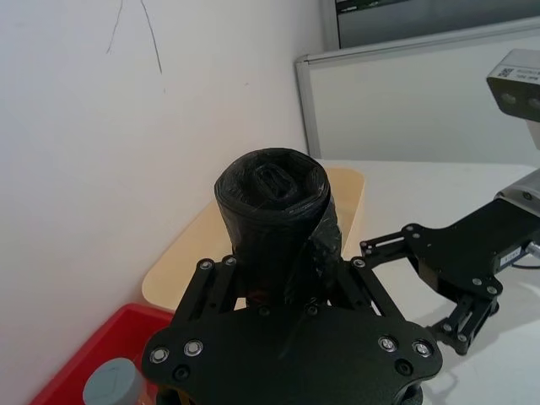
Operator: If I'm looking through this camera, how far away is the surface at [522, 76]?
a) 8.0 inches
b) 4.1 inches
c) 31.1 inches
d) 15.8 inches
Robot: a
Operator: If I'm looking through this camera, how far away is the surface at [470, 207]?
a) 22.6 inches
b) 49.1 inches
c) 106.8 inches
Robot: a
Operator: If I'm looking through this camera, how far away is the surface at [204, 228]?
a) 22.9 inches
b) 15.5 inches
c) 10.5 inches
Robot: a
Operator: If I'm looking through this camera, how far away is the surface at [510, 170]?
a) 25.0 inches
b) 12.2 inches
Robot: a
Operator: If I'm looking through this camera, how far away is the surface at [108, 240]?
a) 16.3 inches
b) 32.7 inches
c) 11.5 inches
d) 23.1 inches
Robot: a
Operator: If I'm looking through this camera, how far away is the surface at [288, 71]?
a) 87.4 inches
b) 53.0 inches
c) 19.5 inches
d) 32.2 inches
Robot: d
